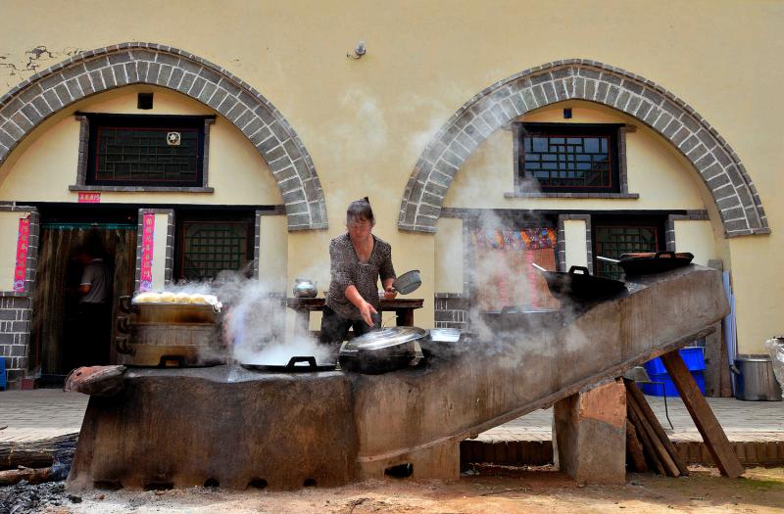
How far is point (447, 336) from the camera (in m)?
3.729
